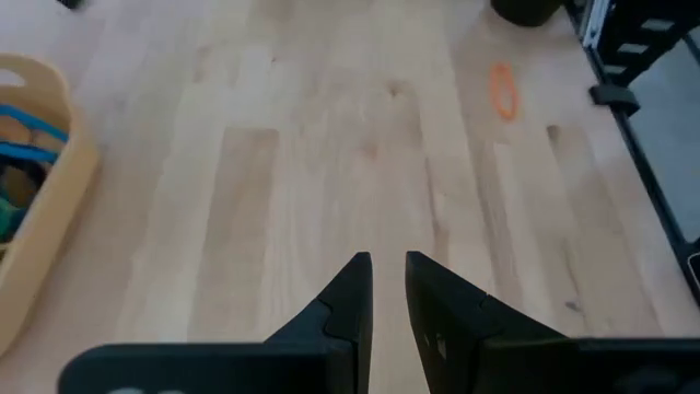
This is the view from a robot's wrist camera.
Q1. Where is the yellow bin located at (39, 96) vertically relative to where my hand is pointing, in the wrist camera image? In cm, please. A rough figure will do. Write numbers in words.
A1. four centimetres up

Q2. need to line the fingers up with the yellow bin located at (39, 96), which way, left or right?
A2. left

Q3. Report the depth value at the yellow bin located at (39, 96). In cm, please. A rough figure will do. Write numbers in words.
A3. twenty-six centimetres

